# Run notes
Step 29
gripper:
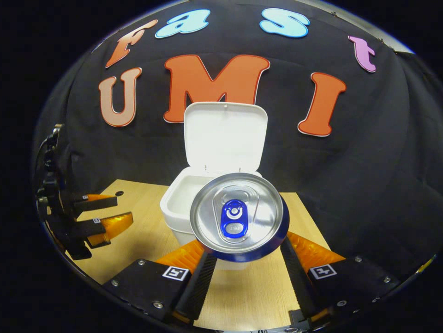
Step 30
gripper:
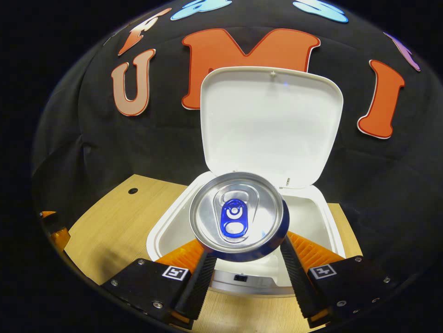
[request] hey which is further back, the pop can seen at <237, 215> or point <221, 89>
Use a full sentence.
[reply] Ranking the pop can seen at <237, 215> and point <221, 89> by depth, the farther comes out as point <221, 89>.
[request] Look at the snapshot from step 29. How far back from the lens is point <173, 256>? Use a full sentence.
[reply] The range from the camera to point <173, 256> is 0.093 m.
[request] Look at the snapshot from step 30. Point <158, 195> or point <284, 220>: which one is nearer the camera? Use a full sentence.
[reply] Between point <158, 195> and point <284, 220>, the lens is nearest to point <284, 220>.
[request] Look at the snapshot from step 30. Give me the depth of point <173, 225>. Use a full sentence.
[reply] From the lens, point <173, 225> is about 0.152 m away.
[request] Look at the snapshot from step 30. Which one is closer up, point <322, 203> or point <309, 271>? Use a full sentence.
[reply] Looking at point <322, 203> and point <309, 271>, what sits nearer the lens is point <309, 271>.
